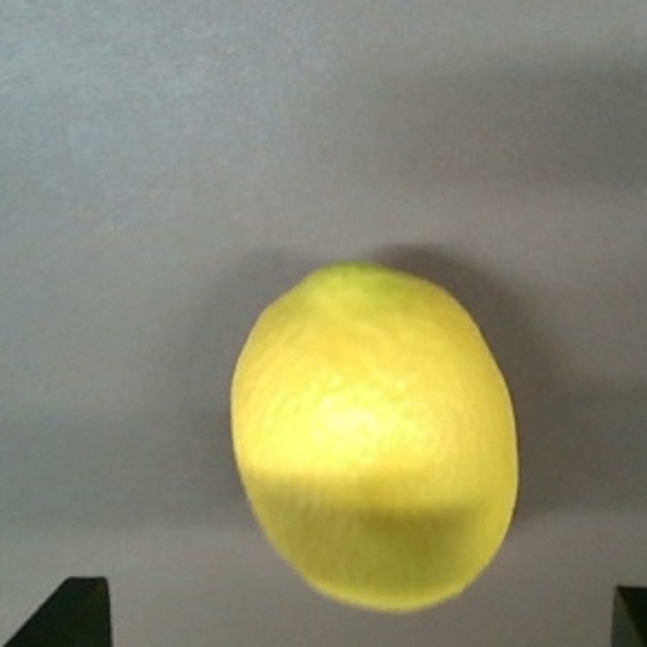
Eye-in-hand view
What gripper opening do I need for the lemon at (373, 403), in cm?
6.0 cm or so.
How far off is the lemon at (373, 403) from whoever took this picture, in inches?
Looks like 6.6 in.
